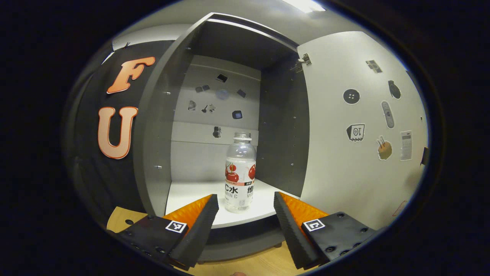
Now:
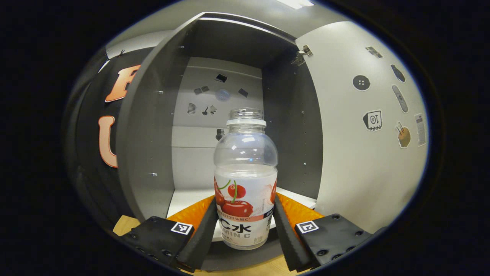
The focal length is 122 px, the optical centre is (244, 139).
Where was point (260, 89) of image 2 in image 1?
[258, 90]
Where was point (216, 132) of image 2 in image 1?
[213, 129]
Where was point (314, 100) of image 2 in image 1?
[305, 107]
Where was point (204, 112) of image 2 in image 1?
[203, 109]
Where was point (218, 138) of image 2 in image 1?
[215, 135]
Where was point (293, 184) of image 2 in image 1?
[279, 182]
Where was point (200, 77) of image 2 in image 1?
[202, 76]
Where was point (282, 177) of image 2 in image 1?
[268, 175]
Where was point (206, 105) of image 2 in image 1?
[205, 103]
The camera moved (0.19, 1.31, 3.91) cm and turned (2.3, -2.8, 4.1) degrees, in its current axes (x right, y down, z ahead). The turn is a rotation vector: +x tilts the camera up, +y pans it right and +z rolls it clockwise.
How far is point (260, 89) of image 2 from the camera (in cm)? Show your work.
Same point in image 1: (258, 90)
Lens distortion: too large to triangulate
Depth by eye ≈ 53.9 cm
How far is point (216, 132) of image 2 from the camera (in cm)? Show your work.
Same point in image 1: (213, 129)
Lens distortion: small
With the camera's turn undone = (213, 129) rotated by (-2.3, 2.8, -4.1) degrees = (219, 136)
Disparity in y = 136 - 132 = 4 px, too small to triangulate
Depth by eye ≈ 43.4 cm
